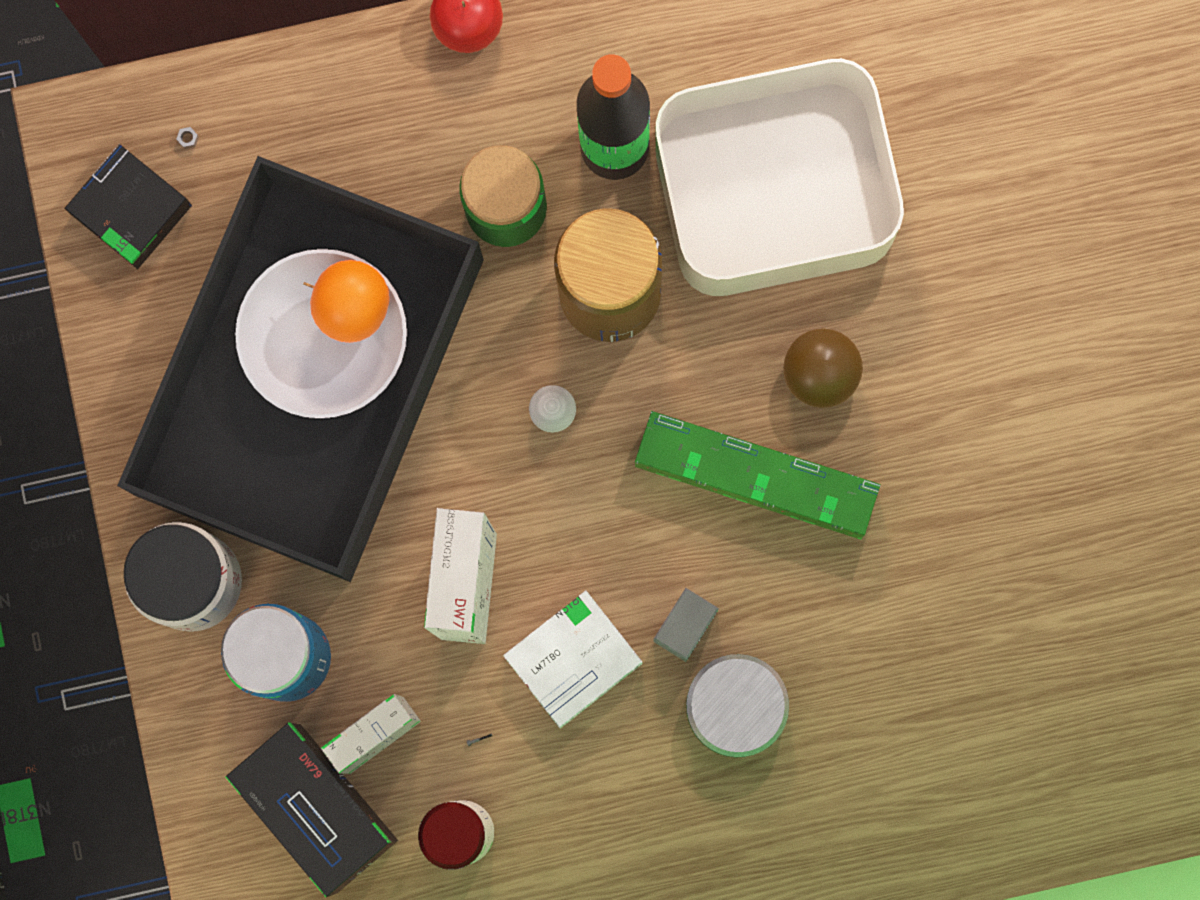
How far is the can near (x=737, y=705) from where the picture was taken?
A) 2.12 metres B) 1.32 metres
A
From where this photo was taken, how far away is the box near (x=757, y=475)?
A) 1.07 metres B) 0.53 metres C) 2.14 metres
C
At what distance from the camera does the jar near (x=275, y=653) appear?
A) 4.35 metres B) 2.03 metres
B
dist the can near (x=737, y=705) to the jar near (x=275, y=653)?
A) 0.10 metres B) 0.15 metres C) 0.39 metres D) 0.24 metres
C
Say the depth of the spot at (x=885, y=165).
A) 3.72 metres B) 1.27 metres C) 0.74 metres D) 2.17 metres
D
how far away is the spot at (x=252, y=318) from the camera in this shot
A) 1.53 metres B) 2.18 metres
B
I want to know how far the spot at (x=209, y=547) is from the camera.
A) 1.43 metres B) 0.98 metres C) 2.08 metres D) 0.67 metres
C
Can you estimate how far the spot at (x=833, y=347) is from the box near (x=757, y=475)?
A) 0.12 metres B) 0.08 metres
A
